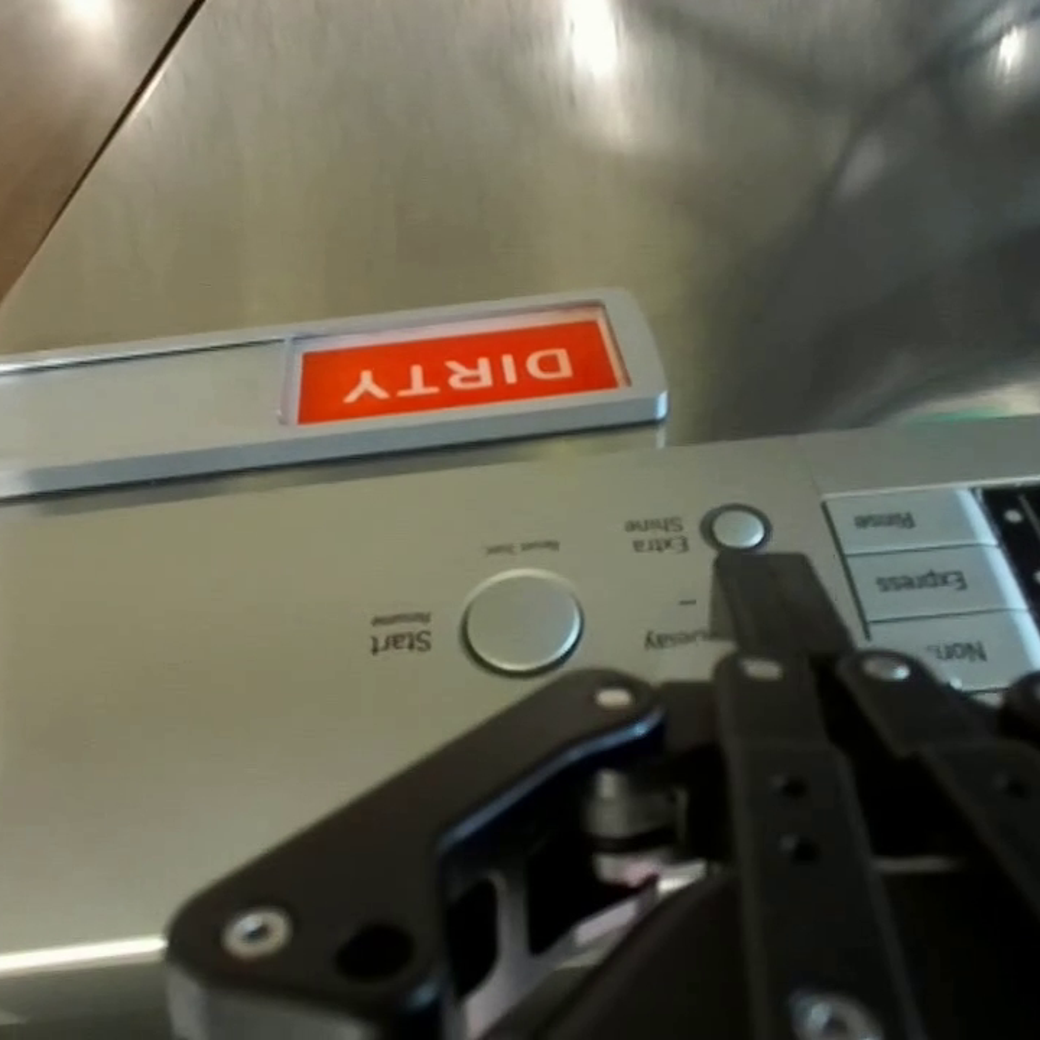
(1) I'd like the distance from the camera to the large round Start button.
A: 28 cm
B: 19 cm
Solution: B
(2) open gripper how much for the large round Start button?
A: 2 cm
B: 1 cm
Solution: A
